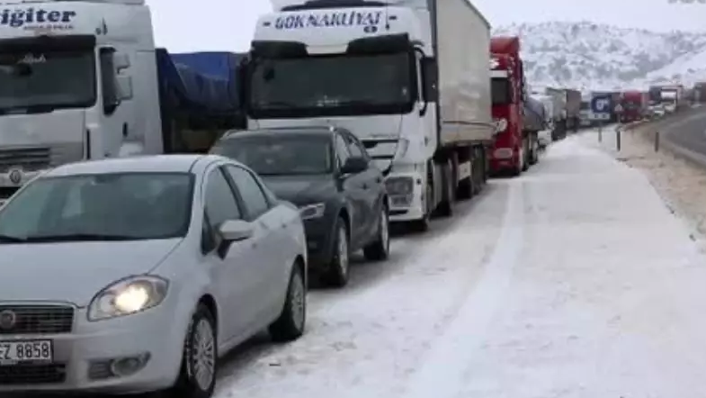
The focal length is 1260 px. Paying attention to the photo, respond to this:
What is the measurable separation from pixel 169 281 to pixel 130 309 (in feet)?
1.09

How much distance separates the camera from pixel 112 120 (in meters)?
16.5

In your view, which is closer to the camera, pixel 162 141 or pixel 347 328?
pixel 347 328

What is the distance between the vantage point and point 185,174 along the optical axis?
865 centimetres

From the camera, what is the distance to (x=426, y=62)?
1788 centimetres

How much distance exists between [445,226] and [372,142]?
2.93m

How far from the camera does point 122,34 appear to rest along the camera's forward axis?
17244 millimetres

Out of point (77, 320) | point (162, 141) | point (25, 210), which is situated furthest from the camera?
point (162, 141)

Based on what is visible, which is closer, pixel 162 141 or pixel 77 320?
pixel 77 320

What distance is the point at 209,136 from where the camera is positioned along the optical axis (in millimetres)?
19925

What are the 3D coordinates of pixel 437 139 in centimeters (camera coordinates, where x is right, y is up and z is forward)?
(131, 92, 1954)

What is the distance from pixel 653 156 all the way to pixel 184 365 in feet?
131

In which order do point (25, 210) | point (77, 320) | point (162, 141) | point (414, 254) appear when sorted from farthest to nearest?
1. point (162, 141)
2. point (414, 254)
3. point (25, 210)
4. point (77, 320)

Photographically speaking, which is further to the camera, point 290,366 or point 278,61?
point 278,61

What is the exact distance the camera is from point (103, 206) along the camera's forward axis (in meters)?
8.36

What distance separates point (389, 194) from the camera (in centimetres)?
1778

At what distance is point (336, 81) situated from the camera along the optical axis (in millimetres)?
17540

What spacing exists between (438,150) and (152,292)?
44.4ft

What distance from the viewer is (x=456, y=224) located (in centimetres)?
2013

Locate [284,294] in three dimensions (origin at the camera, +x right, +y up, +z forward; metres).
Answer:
(-0.51, -0.72, 9.48)

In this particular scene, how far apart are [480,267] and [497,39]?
2460 cm

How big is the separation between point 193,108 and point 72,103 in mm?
3730

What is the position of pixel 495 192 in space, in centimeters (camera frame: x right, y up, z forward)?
(322, 15, 2877)
